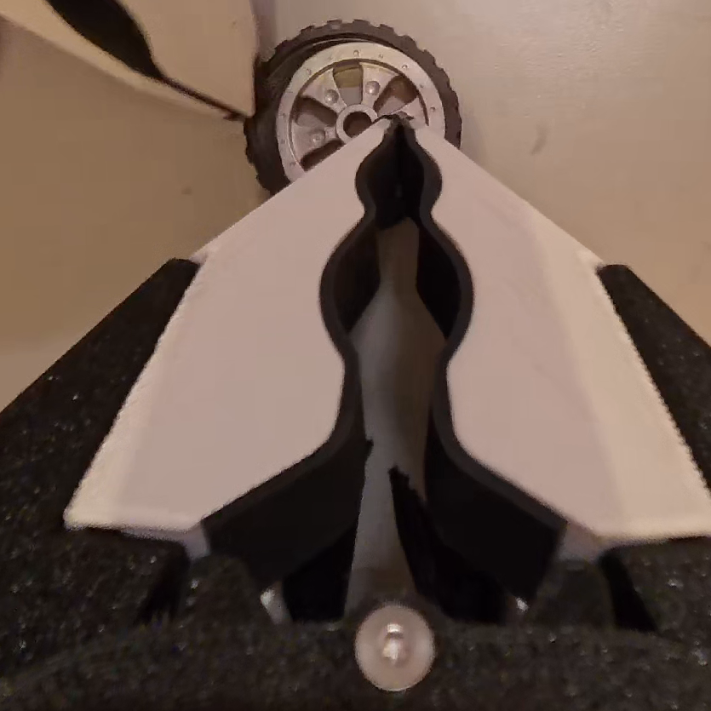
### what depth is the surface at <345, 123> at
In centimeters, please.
Roughly 14.5 centimeters.

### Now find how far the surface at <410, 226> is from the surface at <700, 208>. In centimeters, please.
~6.4 centimeters

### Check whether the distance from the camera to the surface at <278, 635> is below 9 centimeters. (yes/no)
Yes.

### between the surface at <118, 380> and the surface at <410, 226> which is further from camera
The surface at <410, 226> is further away.

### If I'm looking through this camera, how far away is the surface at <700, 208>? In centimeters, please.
I'd estimate 14.2 centimeters.

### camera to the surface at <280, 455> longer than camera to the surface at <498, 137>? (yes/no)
No.

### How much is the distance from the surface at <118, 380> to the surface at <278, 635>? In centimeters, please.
roughly 3.7 centimeters

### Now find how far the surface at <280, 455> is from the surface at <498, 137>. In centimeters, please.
Roughly 10.2 centimeters.

